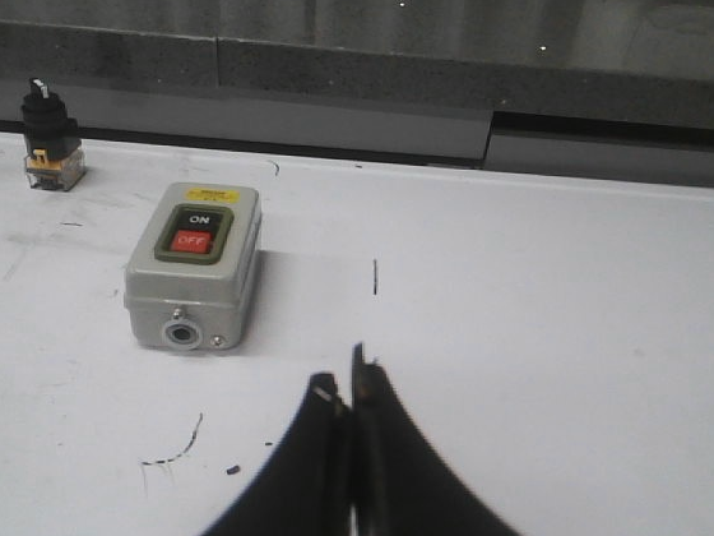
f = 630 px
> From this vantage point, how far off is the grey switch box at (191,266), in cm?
Around 31 centimeters
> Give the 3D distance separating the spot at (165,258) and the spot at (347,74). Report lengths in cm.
Around 24 centimeters
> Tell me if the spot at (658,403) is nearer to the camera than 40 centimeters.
Yes
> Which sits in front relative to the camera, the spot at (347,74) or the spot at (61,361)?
The spot at (61,361)
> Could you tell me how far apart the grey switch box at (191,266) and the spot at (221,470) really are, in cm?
Around 10 centimeters
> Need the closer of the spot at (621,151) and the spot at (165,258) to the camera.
The spot at (165,258)
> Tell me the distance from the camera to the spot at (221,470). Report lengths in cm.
Around 28 centimeters
